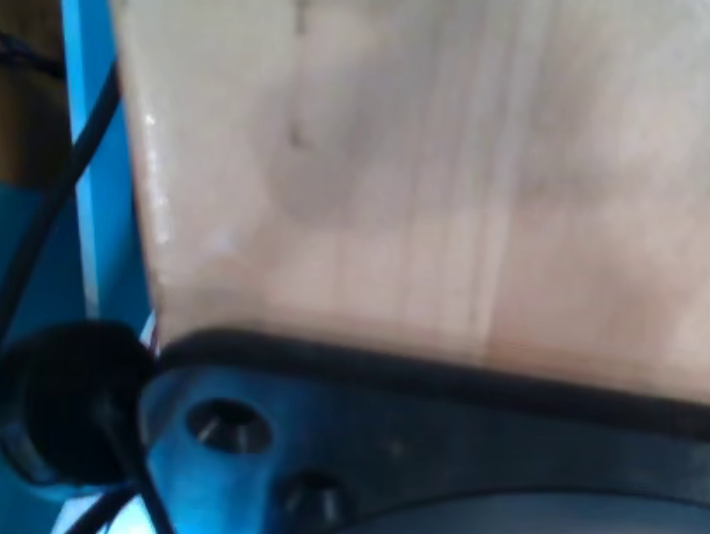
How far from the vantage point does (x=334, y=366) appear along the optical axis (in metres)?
0.139

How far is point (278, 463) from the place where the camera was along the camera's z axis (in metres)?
0.151

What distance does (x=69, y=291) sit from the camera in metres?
1.243

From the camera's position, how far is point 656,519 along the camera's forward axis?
0.429 ft

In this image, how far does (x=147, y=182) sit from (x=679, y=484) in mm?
77

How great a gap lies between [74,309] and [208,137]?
115.0 cm

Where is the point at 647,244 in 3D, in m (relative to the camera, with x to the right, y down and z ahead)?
(0.033, -0.003, 0.120)

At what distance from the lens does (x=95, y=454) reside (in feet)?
0.508

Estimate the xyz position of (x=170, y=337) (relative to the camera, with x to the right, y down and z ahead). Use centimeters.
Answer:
(-2.5, 0.9, 14.4)

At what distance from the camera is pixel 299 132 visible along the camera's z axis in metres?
0.118

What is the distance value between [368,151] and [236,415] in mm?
48

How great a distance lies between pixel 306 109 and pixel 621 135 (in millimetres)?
34

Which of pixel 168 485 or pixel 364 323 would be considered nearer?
pixel 364 323

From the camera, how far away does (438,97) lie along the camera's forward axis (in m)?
0.113

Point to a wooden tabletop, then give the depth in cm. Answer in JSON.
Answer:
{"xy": [562, 139], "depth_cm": 11.3}

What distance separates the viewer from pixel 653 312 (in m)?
0.127

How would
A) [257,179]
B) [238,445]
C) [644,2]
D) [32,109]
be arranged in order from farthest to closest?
[32,109] > [238,445] > [257,179] > [644,2]

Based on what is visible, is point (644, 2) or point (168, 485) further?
point (168, 485)
